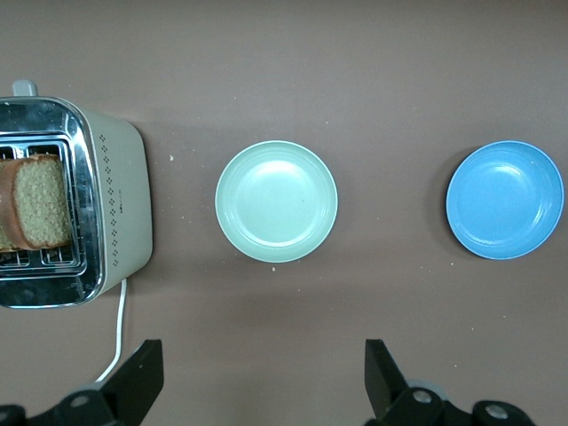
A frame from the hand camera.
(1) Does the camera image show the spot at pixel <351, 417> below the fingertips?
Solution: yes
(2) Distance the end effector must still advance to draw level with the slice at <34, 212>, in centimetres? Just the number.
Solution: 21
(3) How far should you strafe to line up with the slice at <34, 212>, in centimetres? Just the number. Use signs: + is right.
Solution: -26
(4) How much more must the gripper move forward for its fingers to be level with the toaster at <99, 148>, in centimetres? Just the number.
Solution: 26
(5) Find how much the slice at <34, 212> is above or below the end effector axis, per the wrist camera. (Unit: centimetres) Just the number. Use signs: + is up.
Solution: 5
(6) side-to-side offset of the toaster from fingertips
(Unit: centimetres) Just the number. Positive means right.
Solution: -22
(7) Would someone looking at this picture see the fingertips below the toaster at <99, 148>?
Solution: yes
